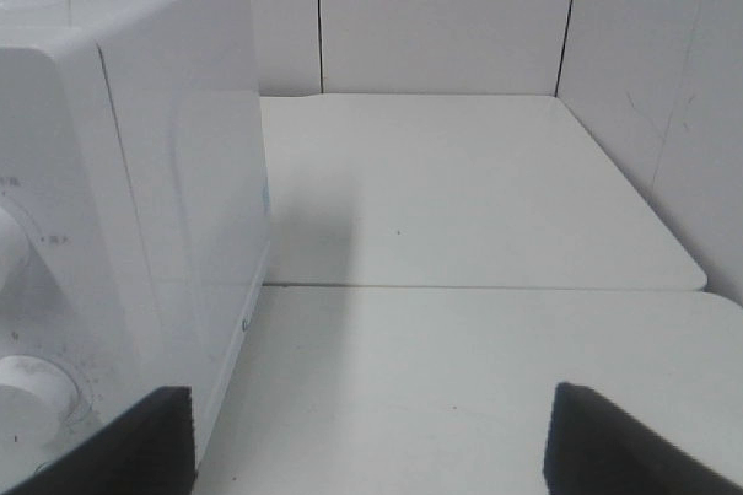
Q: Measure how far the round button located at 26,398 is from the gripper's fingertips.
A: Around 18.7 centimetres
